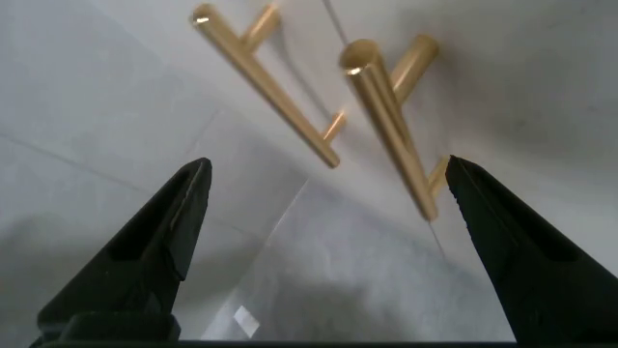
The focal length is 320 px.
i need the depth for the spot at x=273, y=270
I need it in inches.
The depth is 34.9 in.
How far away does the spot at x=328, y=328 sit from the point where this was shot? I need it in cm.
I'd say 75.5 cm.
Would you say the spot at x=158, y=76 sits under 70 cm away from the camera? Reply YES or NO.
YES
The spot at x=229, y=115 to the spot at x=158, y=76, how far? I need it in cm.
Around 15.9 cm, point to point.
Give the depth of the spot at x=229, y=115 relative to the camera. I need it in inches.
Somewhere near 26.0 in.
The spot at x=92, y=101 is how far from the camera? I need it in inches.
It's about 19.3 in away.
